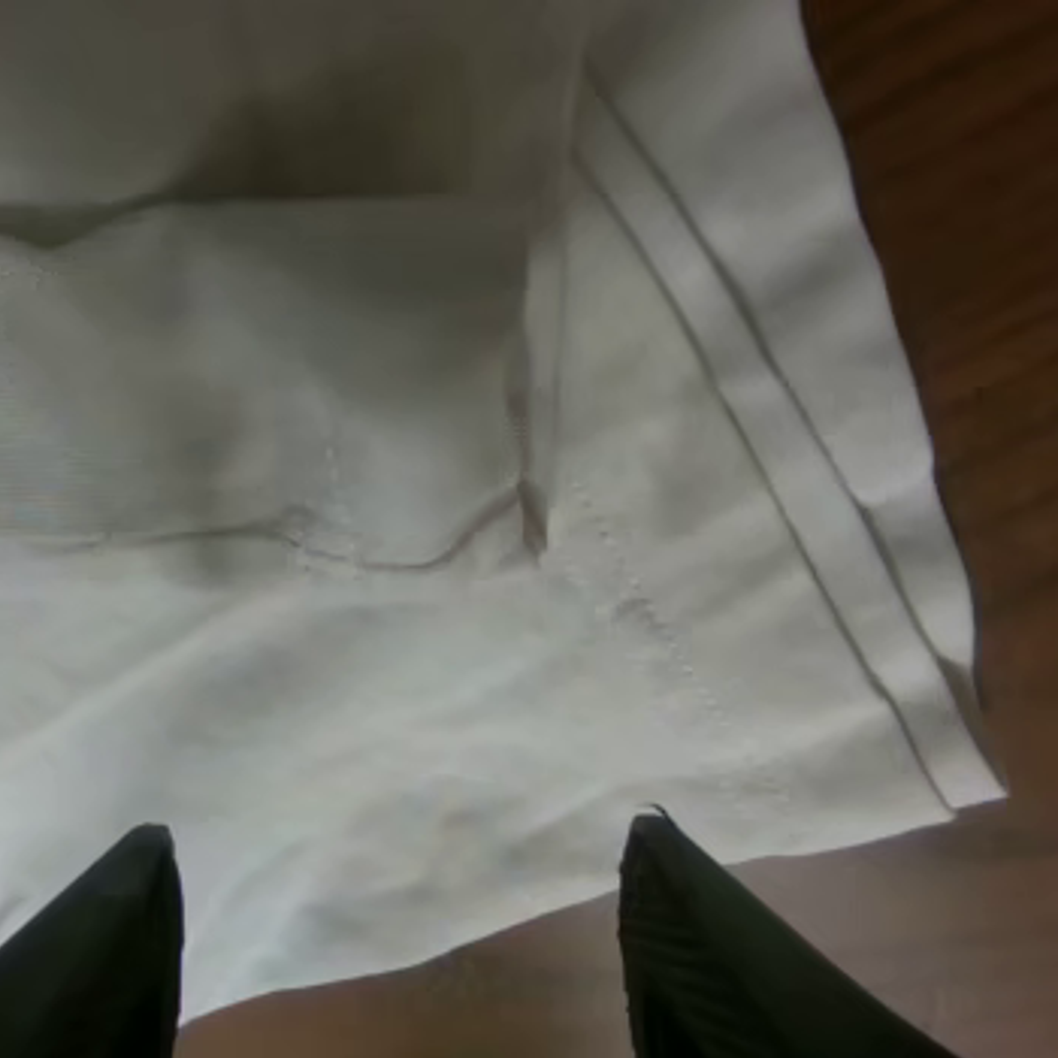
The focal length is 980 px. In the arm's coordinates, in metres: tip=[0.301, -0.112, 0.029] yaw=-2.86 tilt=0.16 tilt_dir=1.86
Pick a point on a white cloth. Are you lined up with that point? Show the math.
White cloth: pixel (318, 578)
Where the gripper would land: (393, 624)
Offset right in the image ≈ -0.010 m
Offset up in the image ≈ 0.010 m
Image right, in the arm's axes = (cos(yaw), sin(yaw)) = (cos(-2.86), sin(-2.86)) = (-0.961, -0.278)
Image up, in the arm's axes = (-sin(yaw), cos(yaw)) = (0.278, -0.961)
Move = offset right × image right + offset up × image up = -0.010 × (-0.961, -0.278) + 0.010 × (0.278, -0.961) = (0.012, -0.007) m
Target = tip + move = (0.301, -0.112) + (0.012, -0.007) = (0.313, -0.119) m
Length of the move = √(0.012² + (-0.007)²) = 0.014 m
Lined up (within 0.02 m)? 0.014 < 0.02, so yes
